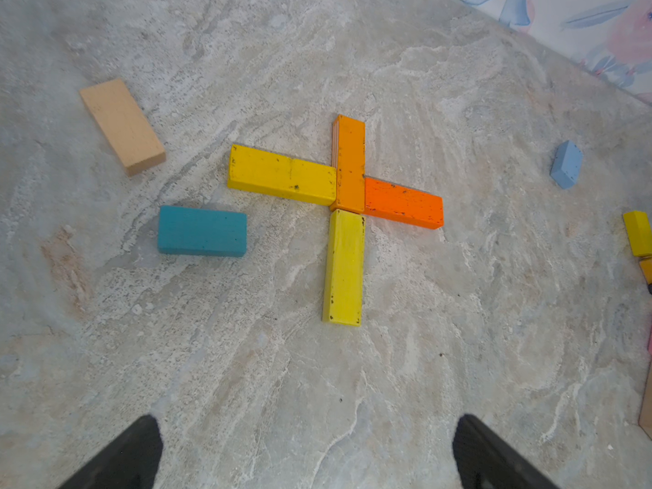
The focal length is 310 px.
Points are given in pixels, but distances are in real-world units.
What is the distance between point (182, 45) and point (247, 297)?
20.4cm

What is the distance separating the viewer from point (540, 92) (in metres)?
0.465

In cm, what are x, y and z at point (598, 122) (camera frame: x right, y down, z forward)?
(42.8, -17.9, 51.5)

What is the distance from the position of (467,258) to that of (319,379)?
0.198 meters

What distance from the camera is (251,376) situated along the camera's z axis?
0.707ft

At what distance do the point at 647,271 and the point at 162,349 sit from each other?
619 millimetres

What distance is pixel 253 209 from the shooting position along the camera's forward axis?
246 mm

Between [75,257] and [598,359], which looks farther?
[598,359]

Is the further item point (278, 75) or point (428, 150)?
point (428, 150)

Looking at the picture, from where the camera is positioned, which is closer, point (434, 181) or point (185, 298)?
point (185, 298)

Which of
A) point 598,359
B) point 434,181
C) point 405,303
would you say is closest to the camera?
point 405,303

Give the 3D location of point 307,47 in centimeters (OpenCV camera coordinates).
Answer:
(-2.0, -18.2, 30.9)

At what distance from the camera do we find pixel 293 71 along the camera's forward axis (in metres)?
0.294

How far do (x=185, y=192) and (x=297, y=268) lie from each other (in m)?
0.101

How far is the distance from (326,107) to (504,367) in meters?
0.297

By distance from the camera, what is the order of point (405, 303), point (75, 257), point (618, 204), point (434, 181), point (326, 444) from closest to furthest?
point (75, 257) < point (326, 444) < point (405, 303) < point (434, 181) < point (618, 204)

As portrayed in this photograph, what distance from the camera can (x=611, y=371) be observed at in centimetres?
38.2

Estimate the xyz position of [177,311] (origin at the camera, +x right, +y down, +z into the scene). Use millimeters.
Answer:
(-102, 43, 206)

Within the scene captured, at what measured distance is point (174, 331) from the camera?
0.202 metres

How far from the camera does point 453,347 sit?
0.295m

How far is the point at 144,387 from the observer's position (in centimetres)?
18.8

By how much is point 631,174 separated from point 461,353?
18.25 inches

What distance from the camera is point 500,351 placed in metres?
0.318
